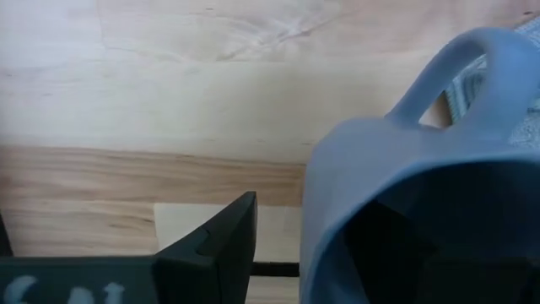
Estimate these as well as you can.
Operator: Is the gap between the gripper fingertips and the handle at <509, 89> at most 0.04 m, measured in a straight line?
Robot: No
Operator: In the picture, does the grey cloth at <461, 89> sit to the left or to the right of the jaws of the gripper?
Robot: Right
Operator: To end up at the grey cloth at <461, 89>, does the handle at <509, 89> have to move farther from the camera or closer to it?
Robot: Farther
